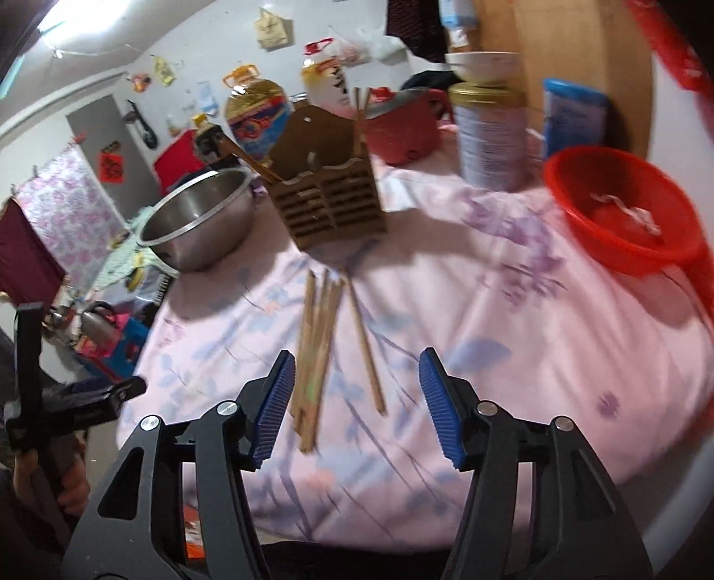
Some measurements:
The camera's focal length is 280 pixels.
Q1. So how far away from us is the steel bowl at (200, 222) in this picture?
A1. 37.1 cm

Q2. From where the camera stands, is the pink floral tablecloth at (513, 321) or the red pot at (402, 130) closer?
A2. the pink floral tablecloth

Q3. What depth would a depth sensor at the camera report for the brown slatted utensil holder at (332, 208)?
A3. 36.7 cm

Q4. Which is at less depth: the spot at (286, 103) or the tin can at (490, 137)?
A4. the tin can at (490, 137)

